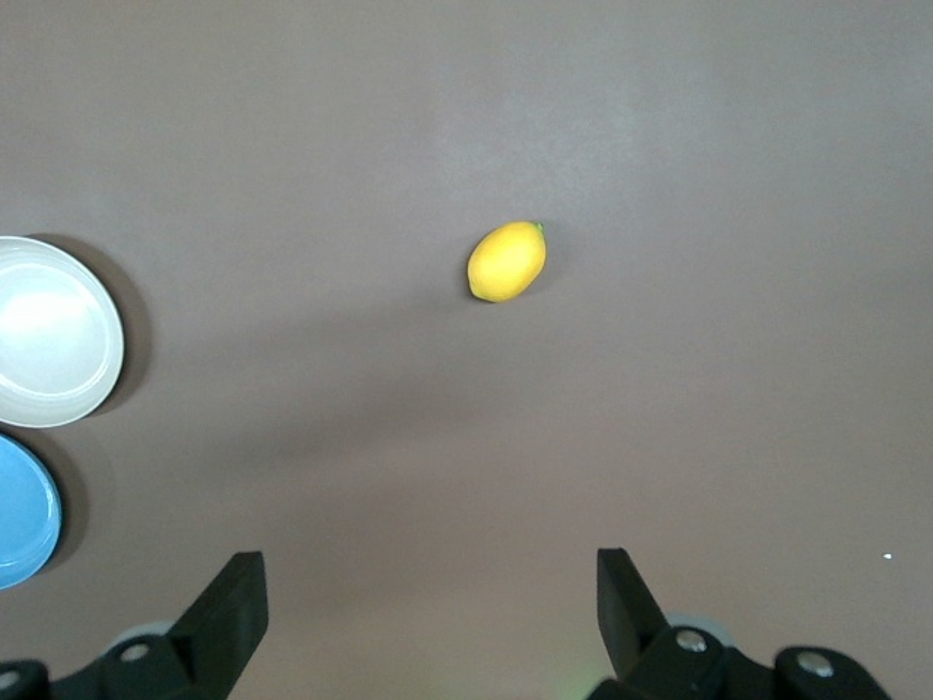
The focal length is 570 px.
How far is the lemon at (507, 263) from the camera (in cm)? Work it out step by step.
Physical size ≈ 7.2 cm
Edges: (507, 223), (507, 299)
Apparent size = 299 - 223 = 76 px
Depth = focal length · physical size / apparent size = 570 · 7.2 / 76 = 54.0 cm
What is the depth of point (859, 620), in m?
0.67
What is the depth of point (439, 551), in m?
0.64
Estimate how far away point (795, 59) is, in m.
0.54
